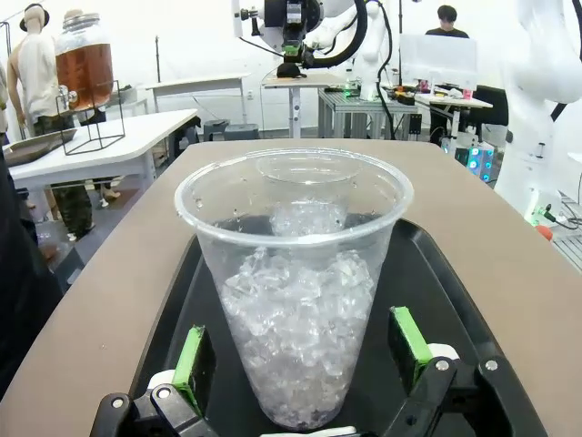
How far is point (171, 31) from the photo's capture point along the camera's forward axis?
3.116 metres

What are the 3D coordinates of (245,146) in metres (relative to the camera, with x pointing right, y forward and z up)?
(-0.116, 0.695, 0.195)

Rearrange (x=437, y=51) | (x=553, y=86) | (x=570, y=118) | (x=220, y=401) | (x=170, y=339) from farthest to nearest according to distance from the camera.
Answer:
(x=570, y=118), (x=437, y=51), (x=553, y=86), (x=170, y=339), (x=220, y=401)

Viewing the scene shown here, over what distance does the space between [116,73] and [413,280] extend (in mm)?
4331

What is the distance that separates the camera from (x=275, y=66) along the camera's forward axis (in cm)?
345.5

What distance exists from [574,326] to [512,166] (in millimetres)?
478

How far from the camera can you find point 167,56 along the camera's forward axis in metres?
3.280

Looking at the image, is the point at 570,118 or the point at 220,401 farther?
the point at 570,118

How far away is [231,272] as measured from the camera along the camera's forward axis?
0.356 ft

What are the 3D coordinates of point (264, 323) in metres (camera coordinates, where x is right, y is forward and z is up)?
(-0.013, 0.120, -0.033)

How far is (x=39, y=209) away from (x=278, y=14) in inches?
130.76

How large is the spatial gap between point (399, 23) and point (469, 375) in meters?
3.065

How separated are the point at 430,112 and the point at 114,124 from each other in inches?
101.48

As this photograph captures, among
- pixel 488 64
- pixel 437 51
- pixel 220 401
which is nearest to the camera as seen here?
pixel 220 401

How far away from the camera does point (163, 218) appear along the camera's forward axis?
16.16 inches

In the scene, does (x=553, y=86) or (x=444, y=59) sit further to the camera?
(x=444, y=59)

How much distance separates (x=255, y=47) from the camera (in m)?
3.327

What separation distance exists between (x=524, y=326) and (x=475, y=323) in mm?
63

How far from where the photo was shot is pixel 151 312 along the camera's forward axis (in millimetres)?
266

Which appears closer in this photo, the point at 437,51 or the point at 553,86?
the point at 553,86

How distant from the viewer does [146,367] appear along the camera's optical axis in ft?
0.660

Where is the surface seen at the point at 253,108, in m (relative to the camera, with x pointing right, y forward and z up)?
(-0.511, 3.540, 1.444)

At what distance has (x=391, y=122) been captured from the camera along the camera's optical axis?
2.153 metres
